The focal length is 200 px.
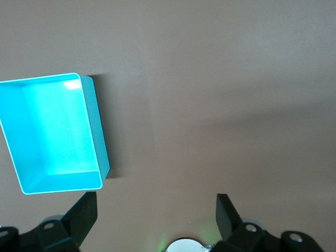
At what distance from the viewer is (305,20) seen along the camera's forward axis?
0.544 meters

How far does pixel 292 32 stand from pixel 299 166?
403mm

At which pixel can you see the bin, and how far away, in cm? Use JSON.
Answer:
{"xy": [97, 126], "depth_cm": 59.0}

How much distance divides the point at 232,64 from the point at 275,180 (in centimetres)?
40.1

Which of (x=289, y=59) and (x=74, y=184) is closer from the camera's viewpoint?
(x=289, y=59)

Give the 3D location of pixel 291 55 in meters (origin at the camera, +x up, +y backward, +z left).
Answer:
(0.205, -0.566, -0.342)

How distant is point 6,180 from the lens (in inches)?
27.17

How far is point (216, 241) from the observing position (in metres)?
0.725

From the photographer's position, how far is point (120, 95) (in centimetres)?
60.8

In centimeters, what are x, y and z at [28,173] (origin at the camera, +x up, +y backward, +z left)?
(-13.5, -60.9, 42.6)

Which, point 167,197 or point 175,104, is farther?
point 167,197

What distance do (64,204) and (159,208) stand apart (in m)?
0.331

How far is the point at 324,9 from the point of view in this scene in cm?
53.6

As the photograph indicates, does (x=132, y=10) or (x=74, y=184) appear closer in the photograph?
(x=132, y=10)

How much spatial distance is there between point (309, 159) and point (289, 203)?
164 mm

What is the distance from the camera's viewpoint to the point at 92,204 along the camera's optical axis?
14.4cm

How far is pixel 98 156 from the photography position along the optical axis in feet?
1.873

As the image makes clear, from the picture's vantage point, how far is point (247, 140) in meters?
0.630
